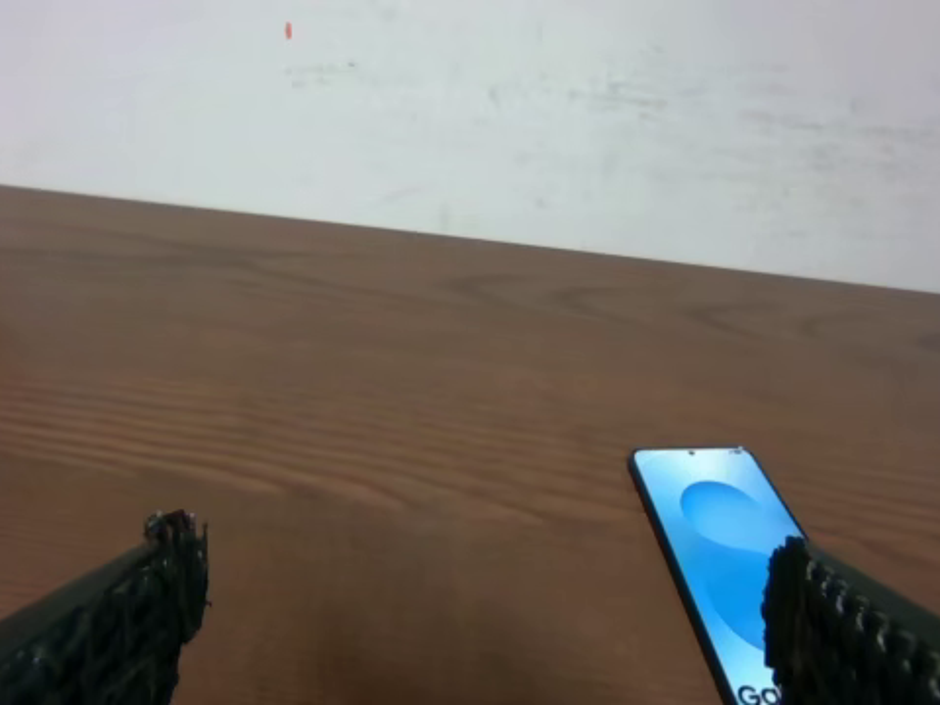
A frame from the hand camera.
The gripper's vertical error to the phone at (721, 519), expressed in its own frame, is 14.7 cm down.
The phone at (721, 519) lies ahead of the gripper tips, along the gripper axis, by 18.4 cm.
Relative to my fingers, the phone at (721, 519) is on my right.
